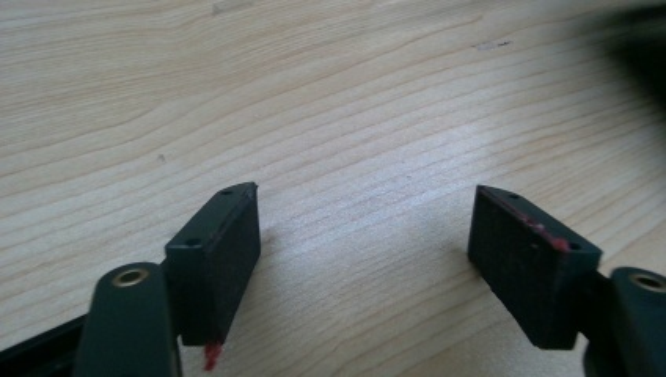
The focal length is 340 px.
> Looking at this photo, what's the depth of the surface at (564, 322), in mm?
roughly 65 millimeters
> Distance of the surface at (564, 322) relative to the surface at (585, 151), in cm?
roughly 9.0 centimeters
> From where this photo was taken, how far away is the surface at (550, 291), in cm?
roughly 6.4 centimeters
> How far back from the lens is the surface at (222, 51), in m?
roughly 0.151 meters
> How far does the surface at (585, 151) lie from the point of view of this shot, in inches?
roughly 5.0 inches
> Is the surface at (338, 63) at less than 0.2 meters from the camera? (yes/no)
yes
